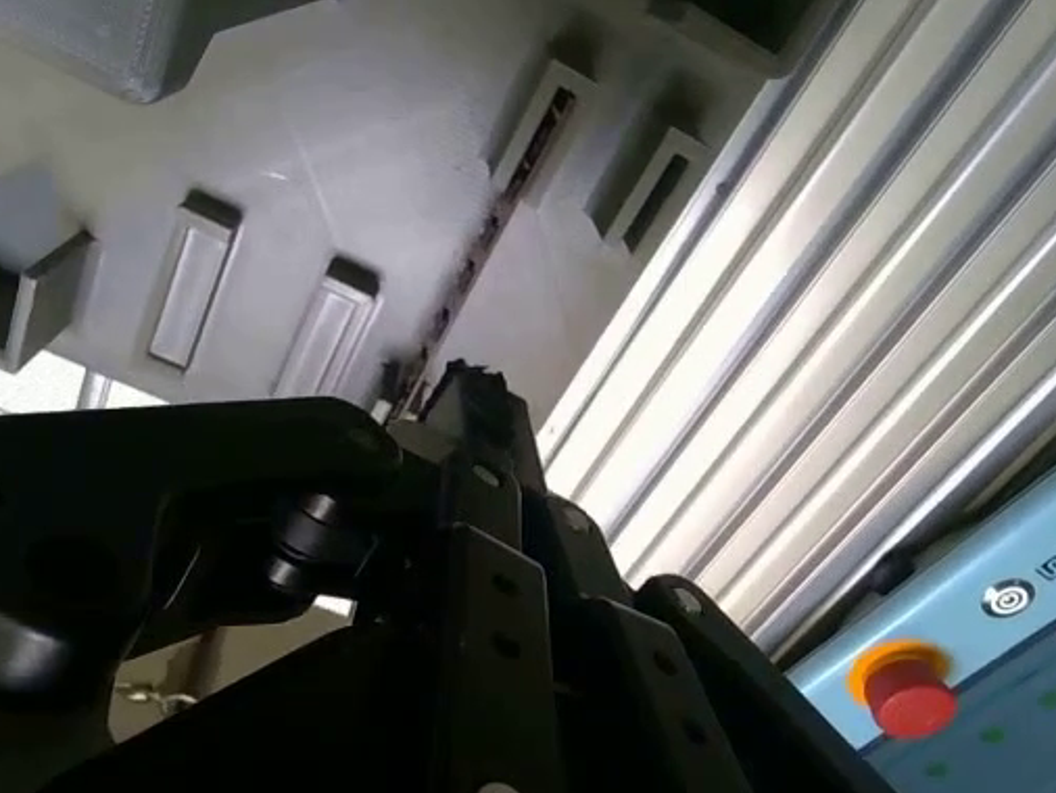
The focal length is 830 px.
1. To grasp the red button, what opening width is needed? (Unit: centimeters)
Measured across, the red button comes to 2.7cm.
